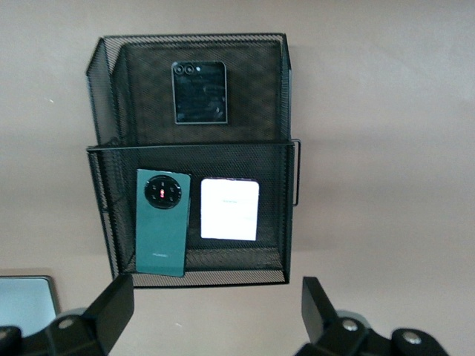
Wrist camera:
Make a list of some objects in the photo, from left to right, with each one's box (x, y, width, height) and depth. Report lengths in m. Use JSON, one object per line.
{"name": "black mesh basket", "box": [87, 33, 212, 255], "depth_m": 0.455}
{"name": "teal smartphone", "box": [136, 169, 55, 108], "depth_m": 0.374}
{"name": "black flip phone", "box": [171, 61, 57, 63], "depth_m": 0.386}
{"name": "white square phone", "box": [201, 178, 58, 63], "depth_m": 0.374}

